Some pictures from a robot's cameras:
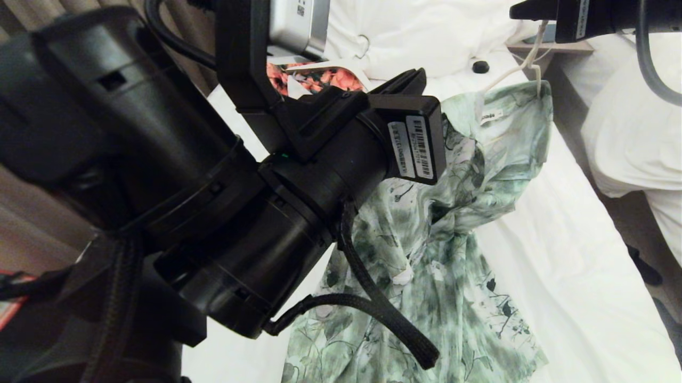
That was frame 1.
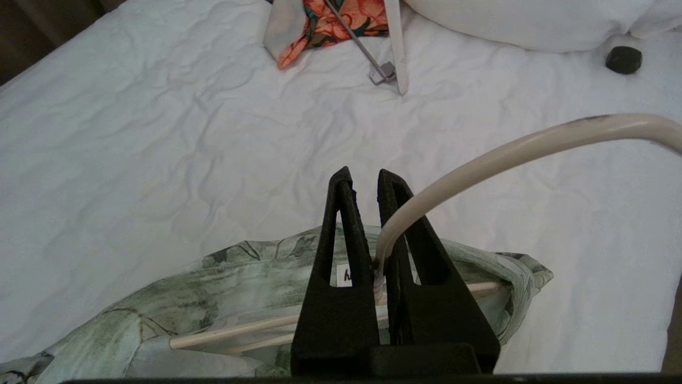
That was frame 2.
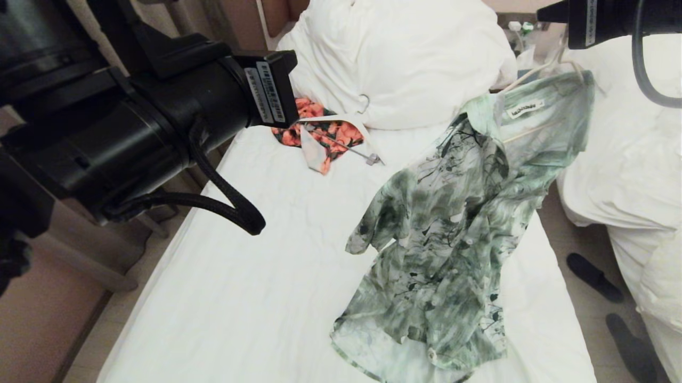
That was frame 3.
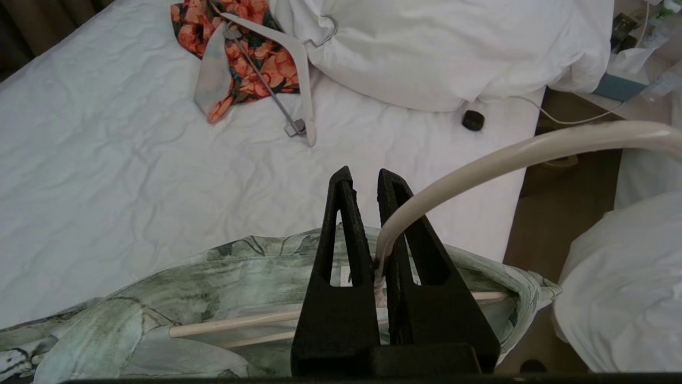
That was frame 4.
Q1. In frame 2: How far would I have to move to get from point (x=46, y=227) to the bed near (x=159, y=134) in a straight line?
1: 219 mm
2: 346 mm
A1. 1

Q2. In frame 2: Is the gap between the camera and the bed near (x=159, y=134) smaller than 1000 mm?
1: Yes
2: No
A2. 1

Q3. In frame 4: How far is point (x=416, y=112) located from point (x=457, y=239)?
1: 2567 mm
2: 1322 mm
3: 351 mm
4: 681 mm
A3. 3

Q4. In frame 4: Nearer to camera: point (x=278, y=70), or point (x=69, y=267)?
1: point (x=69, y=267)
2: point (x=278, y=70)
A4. 1

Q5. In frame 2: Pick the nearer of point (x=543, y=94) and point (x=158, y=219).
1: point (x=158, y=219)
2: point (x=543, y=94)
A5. 1

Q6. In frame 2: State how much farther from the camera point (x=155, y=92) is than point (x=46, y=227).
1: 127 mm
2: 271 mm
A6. 1

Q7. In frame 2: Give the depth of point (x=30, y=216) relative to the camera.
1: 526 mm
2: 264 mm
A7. 1

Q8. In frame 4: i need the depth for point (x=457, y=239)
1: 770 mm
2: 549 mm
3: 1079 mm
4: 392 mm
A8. 1

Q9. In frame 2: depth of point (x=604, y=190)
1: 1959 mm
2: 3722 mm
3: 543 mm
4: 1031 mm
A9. 3

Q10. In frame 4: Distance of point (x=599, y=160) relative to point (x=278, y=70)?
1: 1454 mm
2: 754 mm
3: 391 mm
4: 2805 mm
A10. 1

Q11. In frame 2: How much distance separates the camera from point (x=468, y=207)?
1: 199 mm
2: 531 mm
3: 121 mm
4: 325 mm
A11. 2

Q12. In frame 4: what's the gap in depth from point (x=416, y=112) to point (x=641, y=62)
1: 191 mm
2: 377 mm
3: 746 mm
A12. 1

